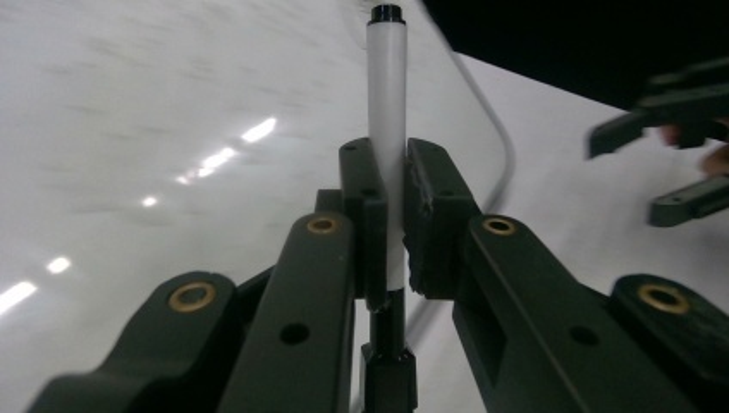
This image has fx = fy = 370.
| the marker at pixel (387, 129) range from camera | 10.5 centimetres |
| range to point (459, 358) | 23.9 centimetres |
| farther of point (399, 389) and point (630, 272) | point (630, 272) |
